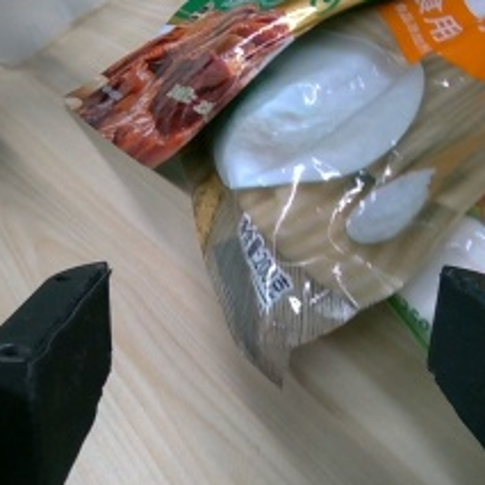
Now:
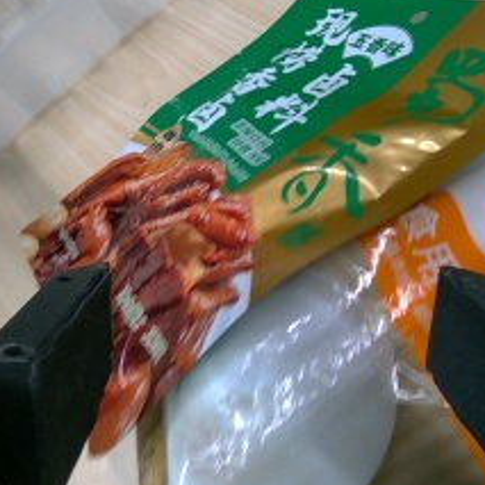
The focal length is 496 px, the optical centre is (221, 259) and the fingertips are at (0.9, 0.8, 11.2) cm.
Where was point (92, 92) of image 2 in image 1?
[127, 2]
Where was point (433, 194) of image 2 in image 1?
out of view
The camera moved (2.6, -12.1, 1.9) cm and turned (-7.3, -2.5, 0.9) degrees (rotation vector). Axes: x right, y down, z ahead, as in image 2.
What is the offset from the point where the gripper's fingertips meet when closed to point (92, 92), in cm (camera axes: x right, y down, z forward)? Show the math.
In image 1: (127, 2)
Lens distortion: small
Without the rotation = (127, 2) rotated by (7.3, 2.5, -0.9) degrees = (138, -80)
Parallax in y = -80 - 92 = -172 px
Pixels from centre = -80 - 259 = -339 px
Depth = (focal length · move down - pixels from centre · move ahead) / parallax = (496 · (-12.1) - (-339) · 1.9) / (-172) = (-6001.6 - (-644.1)) / (-172) = -5357.5 / (-172) = 31.1 cm
Right of the camera = (x - centre x) · depth / focal length = (92 - 221) · 31.1 / 496 = -8.1 cm
Down from the camera = (y - centre y) · depth / focal length = (92 - 259) · 31.1 / 496 = -10.5 cm
From the fingertips = (right, down, depth) - fingertips = (-8.1, -10.5, 31.1) - (0.9, 0.8, 11.2) = (-9.0, -11.3, 19.9) cm
Would closing now pinch that exact spot? no
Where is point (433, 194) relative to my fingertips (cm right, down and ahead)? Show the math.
In image 1: out of view, so can't triangulate
Estimated depth ≈ 16.8 cm
Right of the camera = (x - centre x) · depth / focal length = (433 - 221) · 16.8 / 496 = 7.2 cm
Down from the camera = (y - centre y) · depth / focal length = (194 - 259) · 16.8 / 496 = -2.2 cm
From the fingertips = (right, down, depth) - fingertips = (7.2, -2.2, 16.8) - (0.9, 0.8, 11.2) = (6.3, -3.0, 5.6) cm
Would closing now pinch that exact spot? no
